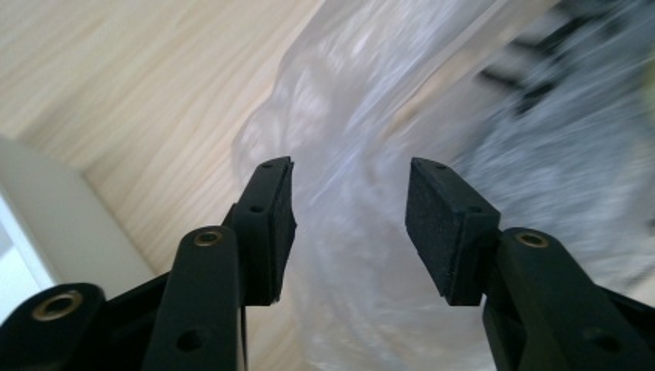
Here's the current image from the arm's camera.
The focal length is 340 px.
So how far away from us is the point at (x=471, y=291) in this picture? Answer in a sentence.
Measured from the camera, the point at (x=471, y=291) is 7.9 centimetres away.
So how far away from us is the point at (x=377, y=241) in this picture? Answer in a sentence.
Measured from the camera, the point at (x=377, y=241) is 17.3 centimetres away.
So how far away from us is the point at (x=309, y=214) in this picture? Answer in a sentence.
Measured from the camera, the point at (x=309, y=214) is 18.3 centimetres away.
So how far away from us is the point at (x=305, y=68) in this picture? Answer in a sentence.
Measured from the camera, the point at (x=305, y=68) is 21.1 centimetres away.
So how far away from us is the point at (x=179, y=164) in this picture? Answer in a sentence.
Measured from the camera, the point at (x=179, y=164) is 20.7 centimetres away.
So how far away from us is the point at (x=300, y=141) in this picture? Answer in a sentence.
Measured from the camera, the point at (x=300, y=141) is 19.6 centimetres away.
